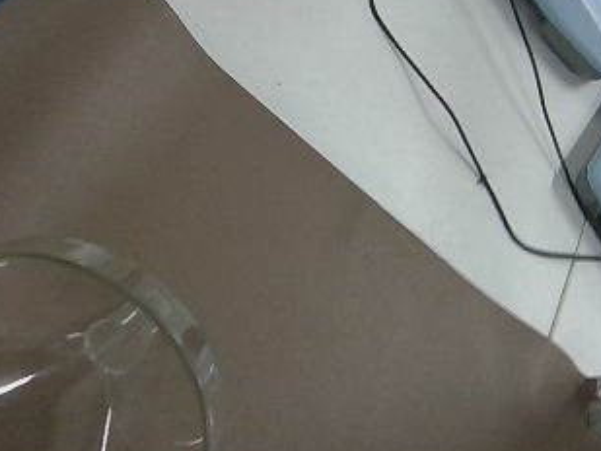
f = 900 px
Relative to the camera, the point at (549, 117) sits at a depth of 31 inches.
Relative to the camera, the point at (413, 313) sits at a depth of 18 inches.
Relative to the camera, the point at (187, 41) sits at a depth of 17 inches.
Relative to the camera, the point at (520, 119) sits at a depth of 30 inches.
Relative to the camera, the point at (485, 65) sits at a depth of 30 inches.
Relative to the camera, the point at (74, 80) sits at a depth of 15 inches.
